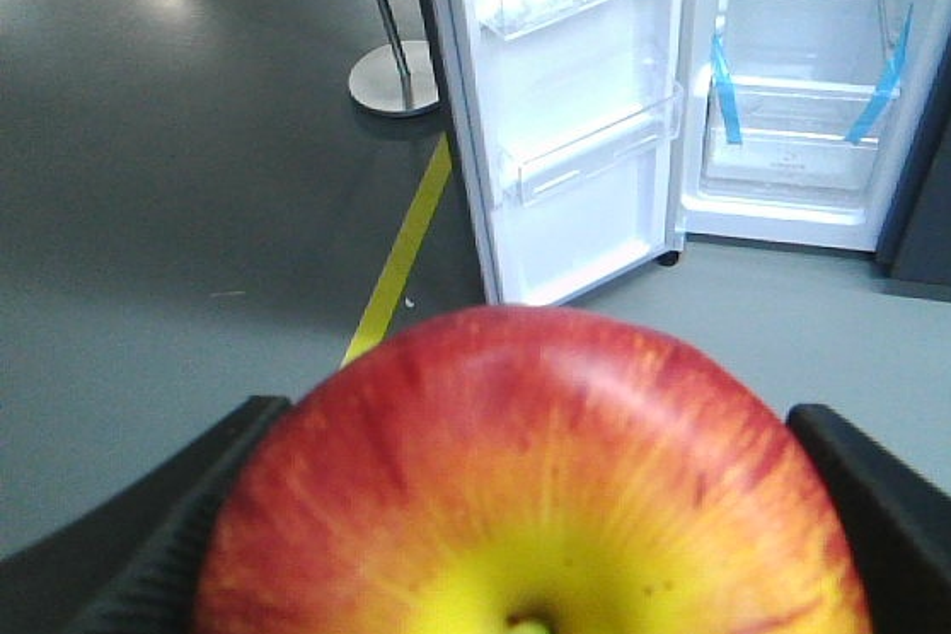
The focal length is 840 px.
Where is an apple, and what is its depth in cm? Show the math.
Location: (536, 518)
Edges: (229, 496), (827, 496)
Apparent size = 827 - 229 = 598 px
True size ~ 6.3 cm
Depth = focal length * true size / apparent size = 840 * 6.3 / 598 = 8.8 cm
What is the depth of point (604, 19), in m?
1.085
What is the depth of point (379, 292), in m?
1.589
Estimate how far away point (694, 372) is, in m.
0.093
